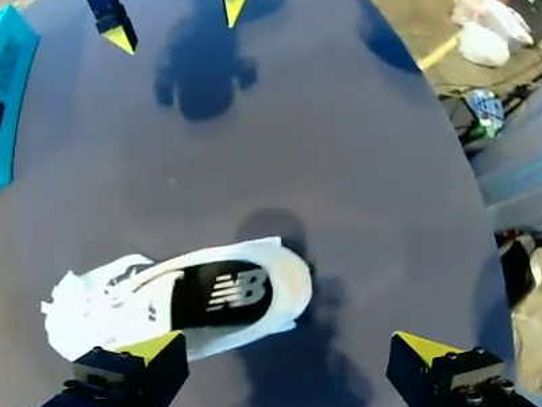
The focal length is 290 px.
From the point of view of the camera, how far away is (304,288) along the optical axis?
0.621ft

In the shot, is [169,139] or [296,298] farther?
[169,139]

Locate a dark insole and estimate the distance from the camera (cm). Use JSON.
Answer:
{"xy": [220, 291], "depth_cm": 23.9}

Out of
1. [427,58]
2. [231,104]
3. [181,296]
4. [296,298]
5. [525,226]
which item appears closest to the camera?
[296,298]

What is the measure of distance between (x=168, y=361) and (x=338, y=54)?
0.392 metres

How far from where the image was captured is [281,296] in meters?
0.174

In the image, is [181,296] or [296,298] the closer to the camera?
[296,298]

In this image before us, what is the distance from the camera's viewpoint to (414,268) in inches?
11.00

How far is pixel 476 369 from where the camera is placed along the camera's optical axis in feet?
0.186

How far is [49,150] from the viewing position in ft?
1.057

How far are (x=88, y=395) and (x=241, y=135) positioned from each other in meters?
0.296

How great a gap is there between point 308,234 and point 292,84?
0.612ft

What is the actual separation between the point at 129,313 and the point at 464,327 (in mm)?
351

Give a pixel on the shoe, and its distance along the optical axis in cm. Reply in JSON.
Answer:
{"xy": [185, 296], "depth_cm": 23.9}

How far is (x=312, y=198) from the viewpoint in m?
0.299

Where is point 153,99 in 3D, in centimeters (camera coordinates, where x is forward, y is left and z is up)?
(33.4, 15.3, 13.7)

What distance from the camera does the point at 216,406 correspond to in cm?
24.6

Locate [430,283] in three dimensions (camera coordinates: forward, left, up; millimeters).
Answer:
(275, -178, -87)

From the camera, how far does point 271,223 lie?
11.53 inches
